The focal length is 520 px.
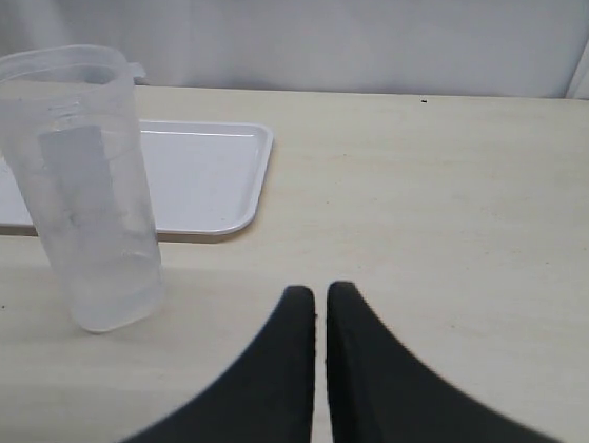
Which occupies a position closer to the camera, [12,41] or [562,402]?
[562,402]

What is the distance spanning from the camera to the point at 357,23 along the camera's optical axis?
25.41 inches

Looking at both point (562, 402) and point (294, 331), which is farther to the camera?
point (562, 402)

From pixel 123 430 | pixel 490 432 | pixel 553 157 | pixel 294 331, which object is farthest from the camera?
pixel 553 157

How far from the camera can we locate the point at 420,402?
0.069 metres

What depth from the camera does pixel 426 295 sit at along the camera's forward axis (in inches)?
15.39

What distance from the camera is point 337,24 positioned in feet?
2.127

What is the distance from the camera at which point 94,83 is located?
0.304 metres

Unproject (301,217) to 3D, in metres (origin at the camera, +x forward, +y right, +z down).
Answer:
(0.466, 0.007, -0.003)

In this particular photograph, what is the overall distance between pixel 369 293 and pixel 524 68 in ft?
1.394

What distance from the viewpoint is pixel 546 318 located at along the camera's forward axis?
37.5 centimetres

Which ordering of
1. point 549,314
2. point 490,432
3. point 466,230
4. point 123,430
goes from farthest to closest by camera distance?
point 466,230 > point 549,314 > point 123,430 > point 490,432

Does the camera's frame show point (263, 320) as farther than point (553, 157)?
No

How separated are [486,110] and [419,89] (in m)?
0.092

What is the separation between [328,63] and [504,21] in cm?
22.1

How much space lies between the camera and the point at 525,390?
1.073ft

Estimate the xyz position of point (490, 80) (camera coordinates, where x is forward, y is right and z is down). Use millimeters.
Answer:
(675, 257, -184)

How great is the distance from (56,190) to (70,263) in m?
0.053

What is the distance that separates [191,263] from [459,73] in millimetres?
455

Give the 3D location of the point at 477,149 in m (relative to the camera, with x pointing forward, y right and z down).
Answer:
(0.570, 0.202, -0.080)

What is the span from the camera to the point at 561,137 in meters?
0.593

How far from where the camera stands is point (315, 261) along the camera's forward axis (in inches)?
16.55

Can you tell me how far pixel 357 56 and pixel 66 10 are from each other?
37.8cm
